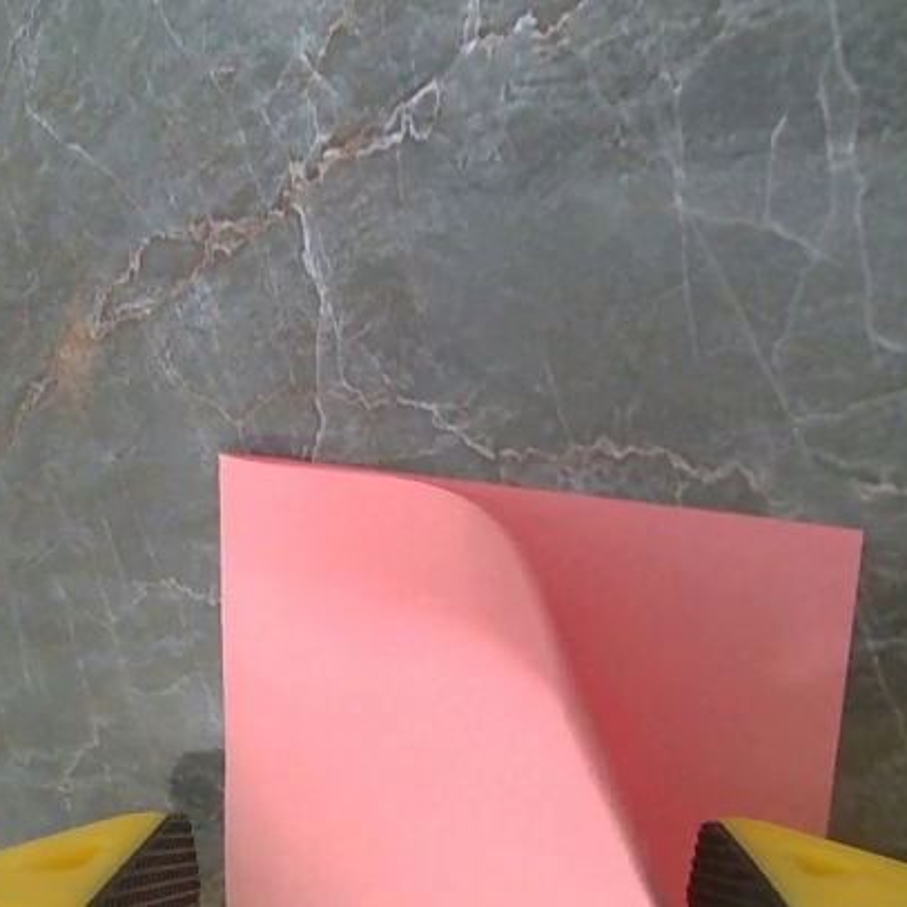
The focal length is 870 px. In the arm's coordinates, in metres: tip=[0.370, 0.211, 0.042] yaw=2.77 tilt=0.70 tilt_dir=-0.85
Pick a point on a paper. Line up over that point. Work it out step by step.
Paper: at (460, 658)
Going straight down, the gripper lands at: (551, 781)
Error right in the image ≈ -0.014 m
Error up in the image ≈ 0.014 m
Image right, in the arm's axes = (cos(yaw), sin(yaw)) = (cos(2.77), sin(2.77)) = (-0.932, 0.363)
Image up, in the arm's axes = (-sin(yaw), cos(yaw)) = (-0.363, -0.932)
Move = error right × image right + error up × image up = -0.014 × (-0.932, 0.363) + 0.014 × (-0.363, -0.932) = (0.008, -0.018) m
New position = tip + move = (0.370, 0.211) + (0.008, -0.018) = (0.378, 0.193) m
Length of the move = √(0.008² + (-0.018)²) = 0.01970 m
Already lined up (within 0.02 m)? 0.01970 < 0.02, so yes
